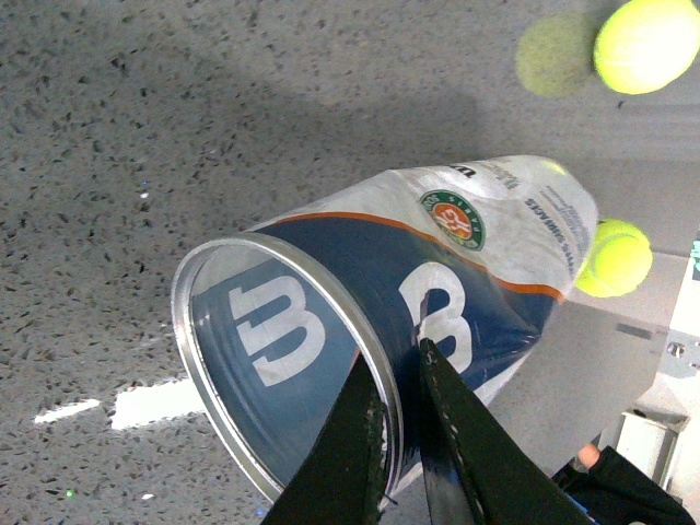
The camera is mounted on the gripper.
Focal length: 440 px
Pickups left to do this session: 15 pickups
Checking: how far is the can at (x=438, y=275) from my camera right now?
Close to 0.115m.
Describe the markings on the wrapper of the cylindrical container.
It has blue and white areas split by an orange line, with white lettering and a round green and orange logo.
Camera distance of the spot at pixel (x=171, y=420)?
Roughly 0.159m.
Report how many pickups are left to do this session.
15 pickups
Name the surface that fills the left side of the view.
A speckled grey floor
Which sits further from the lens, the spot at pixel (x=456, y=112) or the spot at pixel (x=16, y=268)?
The spot at pixel (x=456, y=112).
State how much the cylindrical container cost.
Can't tell from the photo
